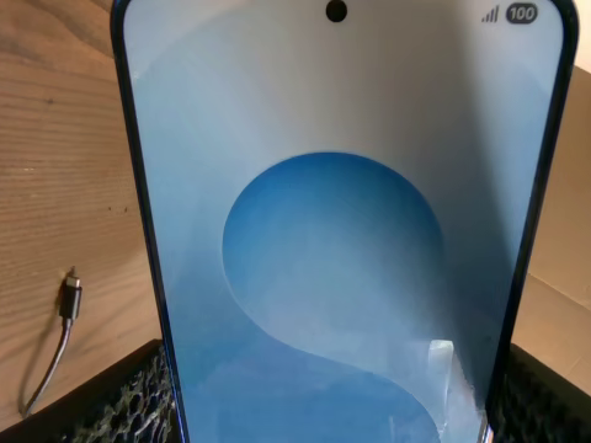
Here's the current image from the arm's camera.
Please tell me the depth of the spot at (60, 341) as seen from the camera. In cm, please. Return JSON. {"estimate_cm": 29.2}
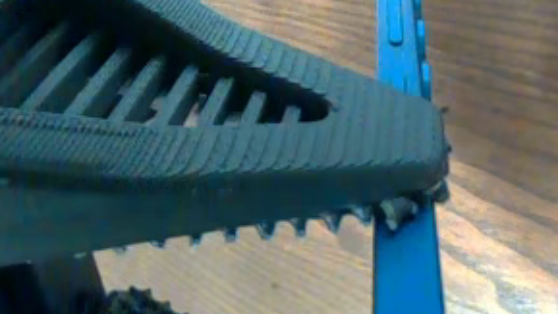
Please tell me the depth of the spot at (263, 24) as seen from the camera. In cm, please. Return JSON. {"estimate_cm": 35.2}
